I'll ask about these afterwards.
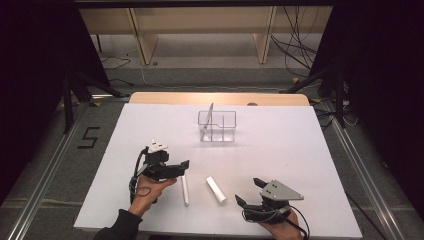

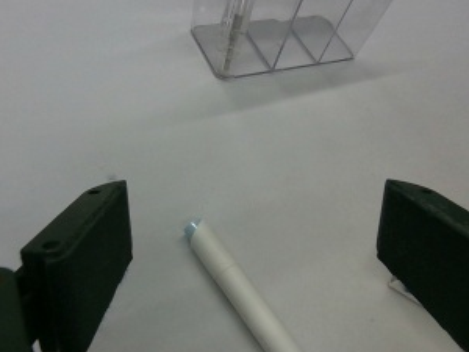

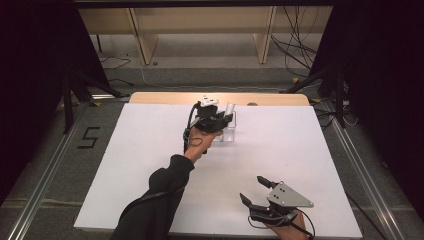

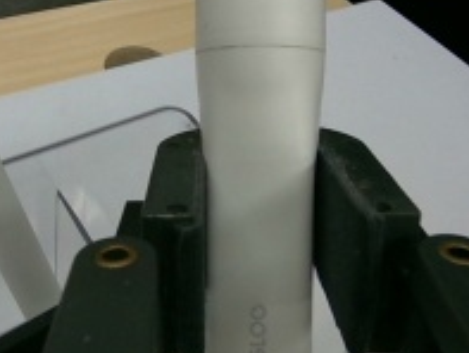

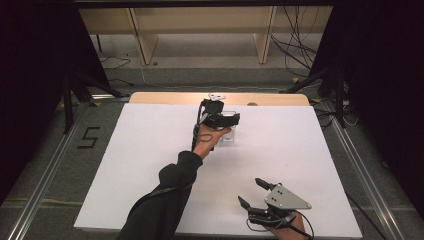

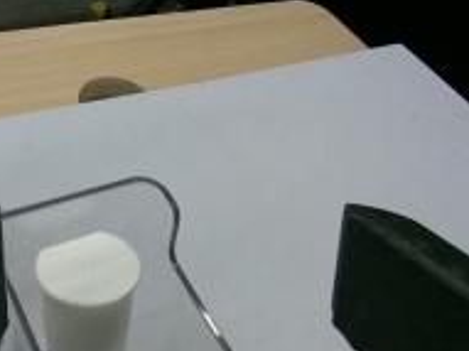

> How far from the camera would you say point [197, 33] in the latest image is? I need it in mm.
About 420 millimeters
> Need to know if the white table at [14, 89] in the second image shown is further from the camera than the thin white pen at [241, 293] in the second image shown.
Yes
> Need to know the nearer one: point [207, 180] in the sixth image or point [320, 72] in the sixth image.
Point [207, 180] in the sixth image
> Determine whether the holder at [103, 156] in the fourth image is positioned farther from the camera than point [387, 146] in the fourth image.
No
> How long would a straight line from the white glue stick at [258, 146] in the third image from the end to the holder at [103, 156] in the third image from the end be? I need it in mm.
About 92 millimeters
